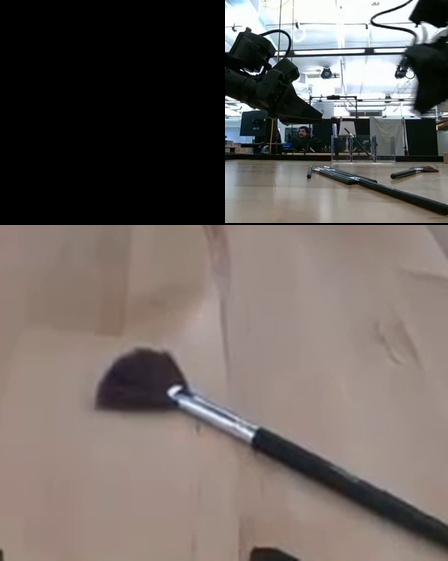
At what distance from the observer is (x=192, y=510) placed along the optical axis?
0.253 meters

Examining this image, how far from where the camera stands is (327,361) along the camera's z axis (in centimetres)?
34.9

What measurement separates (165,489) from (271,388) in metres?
0.084

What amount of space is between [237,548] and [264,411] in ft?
0.259

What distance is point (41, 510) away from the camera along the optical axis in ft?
0.776

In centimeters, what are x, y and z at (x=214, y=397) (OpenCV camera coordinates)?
(-0.5, 0.2, 30.9)

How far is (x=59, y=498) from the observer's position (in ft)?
0.795

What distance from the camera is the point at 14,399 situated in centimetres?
28.0

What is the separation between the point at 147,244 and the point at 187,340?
0.318ft

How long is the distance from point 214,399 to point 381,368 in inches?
3.41

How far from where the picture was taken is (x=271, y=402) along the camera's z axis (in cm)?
31.4

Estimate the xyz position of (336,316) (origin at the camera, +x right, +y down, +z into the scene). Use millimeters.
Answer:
(53, -37, 385)

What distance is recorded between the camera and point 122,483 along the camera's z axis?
0.838 feet

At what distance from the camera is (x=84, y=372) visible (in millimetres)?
305

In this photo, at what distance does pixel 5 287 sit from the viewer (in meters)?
0.347

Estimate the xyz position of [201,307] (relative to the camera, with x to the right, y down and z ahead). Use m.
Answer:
(-0.012, -0.041, 0.368)
